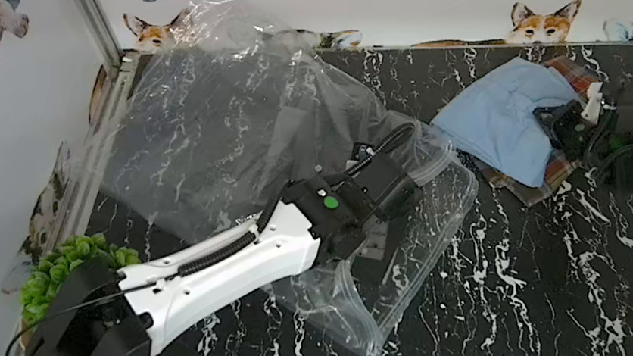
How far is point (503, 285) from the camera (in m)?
0.905
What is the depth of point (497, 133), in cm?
104.3
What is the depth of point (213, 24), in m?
1.159
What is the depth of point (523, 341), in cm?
85.3
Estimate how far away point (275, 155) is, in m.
1.006
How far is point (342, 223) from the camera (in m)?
0.567
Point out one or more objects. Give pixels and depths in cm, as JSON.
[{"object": "clear plastic vacuum bag", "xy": [238, 107], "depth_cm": 114.8}, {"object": "red plaid shirt", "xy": [581, 82], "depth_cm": 114.1}, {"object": "green potted plant", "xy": [93, 248], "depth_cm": 75.9}]
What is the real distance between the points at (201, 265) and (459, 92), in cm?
76.7
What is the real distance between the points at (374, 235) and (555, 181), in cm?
42.7
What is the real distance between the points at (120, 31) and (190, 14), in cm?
18.9
